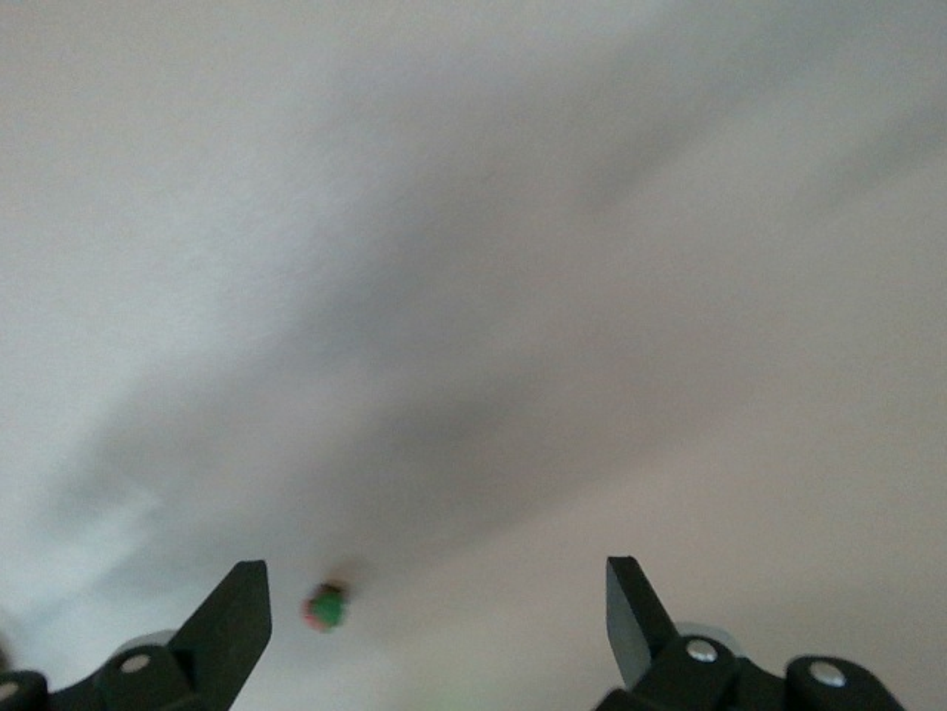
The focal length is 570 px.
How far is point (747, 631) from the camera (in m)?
0.419
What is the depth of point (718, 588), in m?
0.400
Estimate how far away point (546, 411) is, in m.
0.338
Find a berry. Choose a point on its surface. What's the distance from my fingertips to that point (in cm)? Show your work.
Where the fingertips would meet: pixel (439, 566), depth ≈ 16.4 cm
Berry: pixel (327, 608), depth ≈ 43.7 cm
Forward = object depth - fingertip depth = 43.7 - 16.4 = 27.3 cm
Right of the fingertips ≈ -10.4 cm
Down from the fingertips ≈ 13.2 cm
Distance = sqrt(forward^2 + right^2 + down^2) = sqrt(27.3^2 + (-10.4)^2 + 13.2^2) = 32.1 cm
